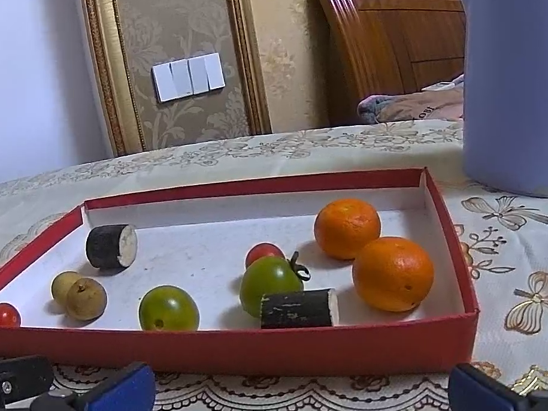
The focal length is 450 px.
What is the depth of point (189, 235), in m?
0.363
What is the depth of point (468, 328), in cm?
17.9
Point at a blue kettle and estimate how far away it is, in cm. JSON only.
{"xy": [536, 75], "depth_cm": 31.5}
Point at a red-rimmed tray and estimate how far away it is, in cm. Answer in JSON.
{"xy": [217, 350], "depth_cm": 19.5}
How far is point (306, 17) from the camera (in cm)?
115.5
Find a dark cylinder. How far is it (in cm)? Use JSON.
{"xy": [111, 247], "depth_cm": 31.2}
